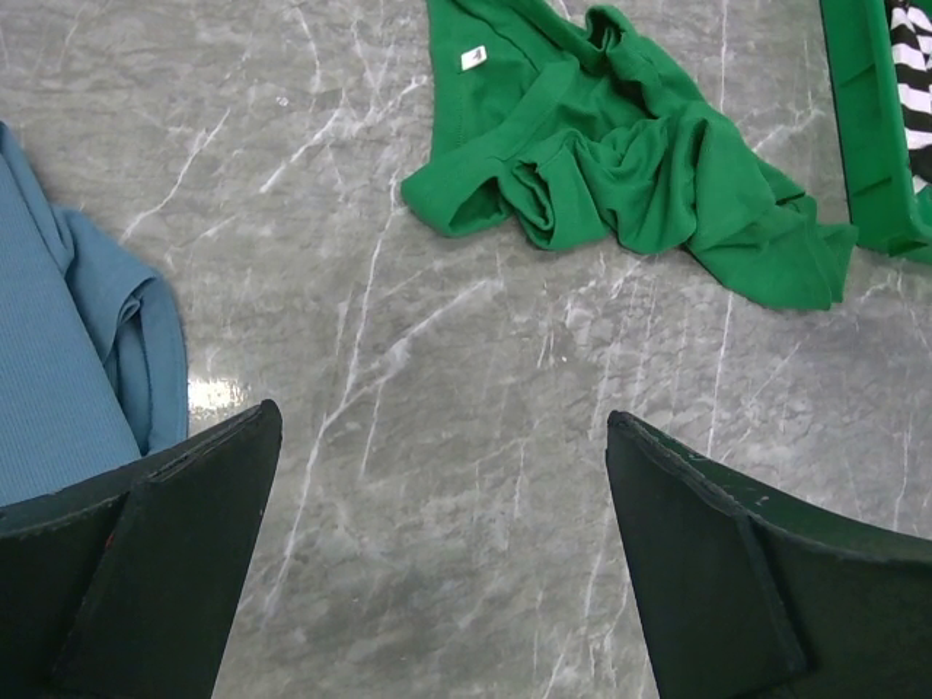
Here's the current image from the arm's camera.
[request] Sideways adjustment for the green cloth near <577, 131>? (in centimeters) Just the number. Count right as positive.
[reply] 8.4
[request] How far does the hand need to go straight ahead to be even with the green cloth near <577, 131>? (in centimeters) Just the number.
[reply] 30.3
